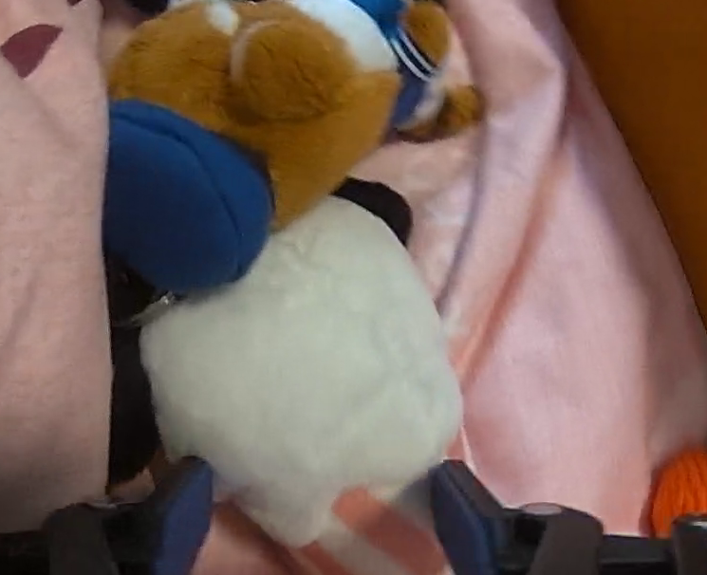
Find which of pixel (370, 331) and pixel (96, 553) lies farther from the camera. It would be pixel (370, 331).
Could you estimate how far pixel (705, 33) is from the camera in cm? 19.6 centimeters, roughly.
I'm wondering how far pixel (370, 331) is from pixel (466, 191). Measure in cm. I'd say 7.7 centimeters.
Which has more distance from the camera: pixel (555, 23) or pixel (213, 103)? Pixel (555, 23) sits farther back.
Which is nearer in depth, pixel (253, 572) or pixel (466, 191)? The nearer one is pixel (253, 572).
